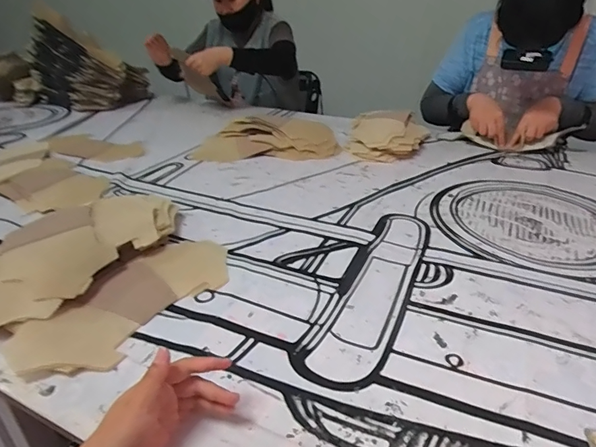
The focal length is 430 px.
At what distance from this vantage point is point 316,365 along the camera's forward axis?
515mm

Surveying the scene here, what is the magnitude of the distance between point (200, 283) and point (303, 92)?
5.717 feet

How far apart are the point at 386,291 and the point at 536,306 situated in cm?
21.0

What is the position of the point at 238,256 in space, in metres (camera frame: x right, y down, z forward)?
(-0.101, 0.056, 0.730)

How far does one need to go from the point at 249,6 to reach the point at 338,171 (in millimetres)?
989

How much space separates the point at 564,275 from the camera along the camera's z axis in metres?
0.67

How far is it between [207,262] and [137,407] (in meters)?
0.34

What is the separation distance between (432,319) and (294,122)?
2.435 ft

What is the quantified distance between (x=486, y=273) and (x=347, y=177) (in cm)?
43.2

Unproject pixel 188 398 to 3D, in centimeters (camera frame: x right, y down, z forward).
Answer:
(-11.1, 17.7, 43.1)

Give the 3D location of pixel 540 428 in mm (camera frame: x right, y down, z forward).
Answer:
(249, 210, 437)

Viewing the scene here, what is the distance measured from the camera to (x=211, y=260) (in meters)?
0.71

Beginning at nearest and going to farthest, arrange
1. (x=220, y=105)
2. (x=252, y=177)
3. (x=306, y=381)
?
(x=306, y=381), (x=252, y=177), (x=220, y=105)

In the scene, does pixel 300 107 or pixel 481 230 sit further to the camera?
pixel 300 107

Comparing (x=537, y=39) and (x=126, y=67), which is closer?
(x=537, y=39)

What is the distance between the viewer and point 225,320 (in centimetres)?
57.8

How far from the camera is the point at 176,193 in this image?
933 mm

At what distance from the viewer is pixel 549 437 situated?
0.43m

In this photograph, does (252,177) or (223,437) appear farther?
(252,177)

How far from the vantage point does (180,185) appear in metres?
1.02

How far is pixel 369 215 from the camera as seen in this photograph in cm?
84.6

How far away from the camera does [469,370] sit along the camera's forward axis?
0.51m

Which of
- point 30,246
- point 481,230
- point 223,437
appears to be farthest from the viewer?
point 481,230
